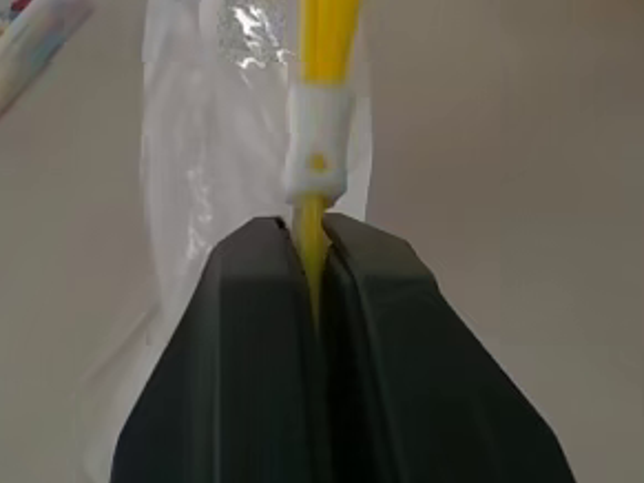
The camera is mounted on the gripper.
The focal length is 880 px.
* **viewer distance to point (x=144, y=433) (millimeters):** 67
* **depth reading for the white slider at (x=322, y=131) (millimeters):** 91
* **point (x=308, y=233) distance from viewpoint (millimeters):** 89
